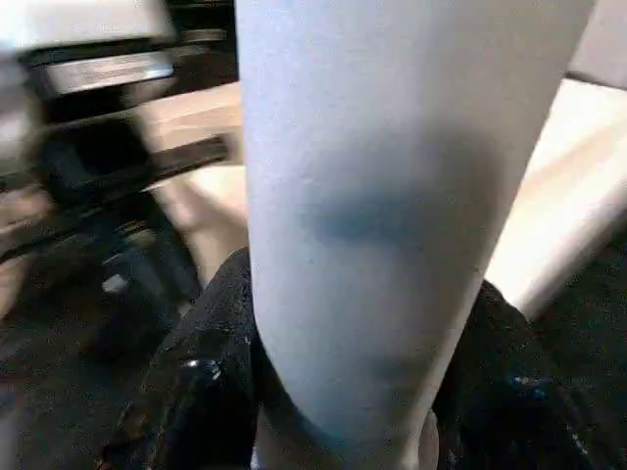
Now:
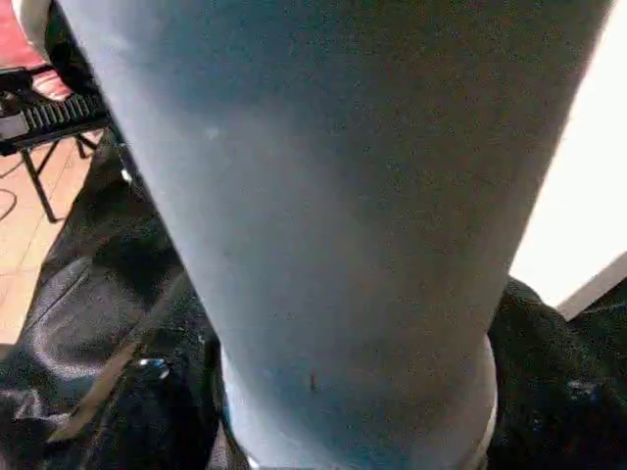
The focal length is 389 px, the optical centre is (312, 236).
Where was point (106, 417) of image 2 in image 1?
on the gripper
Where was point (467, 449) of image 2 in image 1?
out of view
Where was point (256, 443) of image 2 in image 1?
out of view
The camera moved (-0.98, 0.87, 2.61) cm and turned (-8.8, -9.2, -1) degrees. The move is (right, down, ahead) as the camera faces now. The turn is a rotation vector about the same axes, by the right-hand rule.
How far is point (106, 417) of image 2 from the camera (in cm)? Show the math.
In image 1: it moves with the camera, so can't triangulate
Depth ≈ 5.6 cm
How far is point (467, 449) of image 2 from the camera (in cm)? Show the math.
In image 1: out of view, so can't triangulate
Depth ≈ 7.2 cm
